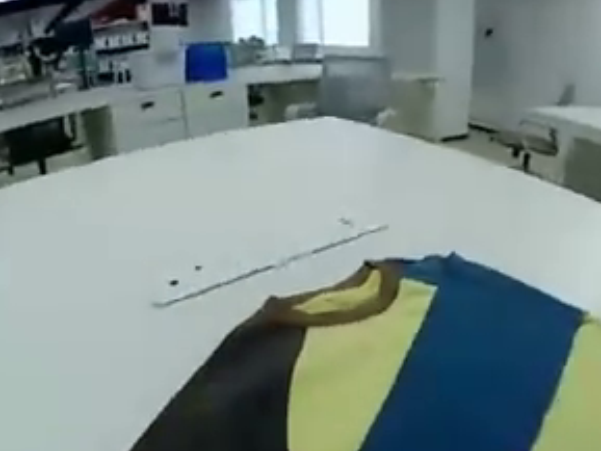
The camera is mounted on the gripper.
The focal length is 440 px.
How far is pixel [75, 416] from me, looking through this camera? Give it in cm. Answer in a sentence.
Along the camera's viewing axis, pixel [75, 416] is 25.6 centimetres out.
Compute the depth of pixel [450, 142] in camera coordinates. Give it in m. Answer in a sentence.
The estimated depth of pixel [450, 142] from the camera is 4.495 metres.
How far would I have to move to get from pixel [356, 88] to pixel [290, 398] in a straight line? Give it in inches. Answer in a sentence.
The vector from pixel [356, 88] to pixel [290, 398] has a length of 103.3 inches.
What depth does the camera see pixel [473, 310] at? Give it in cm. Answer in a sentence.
Pixel [473, 310] has a depth from the camera of 36.7 centimetres.
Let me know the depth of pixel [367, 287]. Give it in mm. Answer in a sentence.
Pixel [367, 287] has a depth from the camera of 407 millimetres.
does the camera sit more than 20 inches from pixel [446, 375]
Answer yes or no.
No
